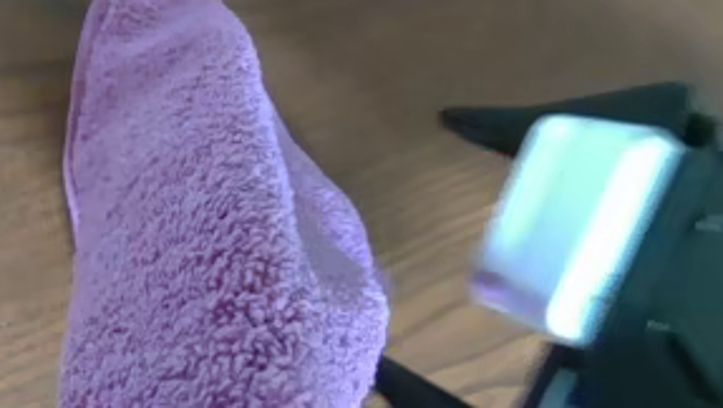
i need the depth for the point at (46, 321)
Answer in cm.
29.8 cm
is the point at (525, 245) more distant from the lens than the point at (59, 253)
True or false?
false
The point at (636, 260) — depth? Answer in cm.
15.2 cm
